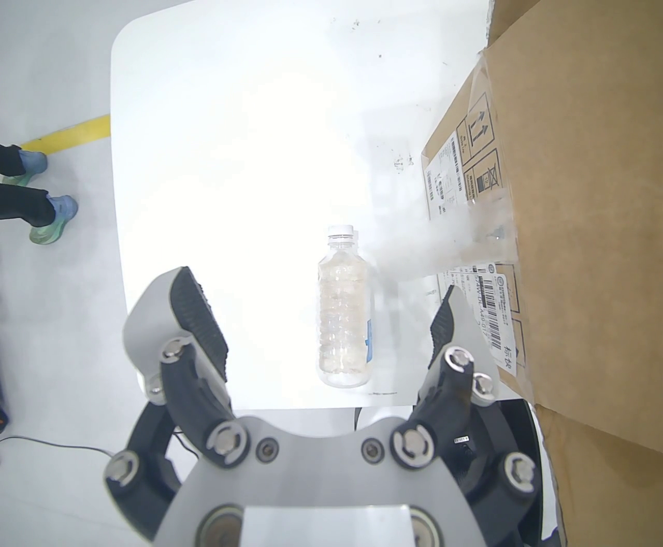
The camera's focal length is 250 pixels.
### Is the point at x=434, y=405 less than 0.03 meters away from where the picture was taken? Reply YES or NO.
NO

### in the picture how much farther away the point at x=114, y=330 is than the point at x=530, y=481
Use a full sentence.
Behind the point at x=530, y=481, at a greater camera distance, sits the point at x=114, y=330, by 0.992 meters.

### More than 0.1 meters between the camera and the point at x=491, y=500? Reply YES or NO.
NO

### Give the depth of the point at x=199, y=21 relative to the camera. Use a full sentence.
Relative to the camera, the point at x=199, y=21 sits at a depth of 0.317 meters.

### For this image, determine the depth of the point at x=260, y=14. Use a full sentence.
The range from the camera to the point at x=260, y=14 is 0.309 meters.

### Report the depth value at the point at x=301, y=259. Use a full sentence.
The depth at the point at x=301, y=259 is 0.326 meters.

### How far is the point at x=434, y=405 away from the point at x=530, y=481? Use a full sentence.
From the point at x=434, y=405 to the point at x=530, y=481 it is 0.030 meters.

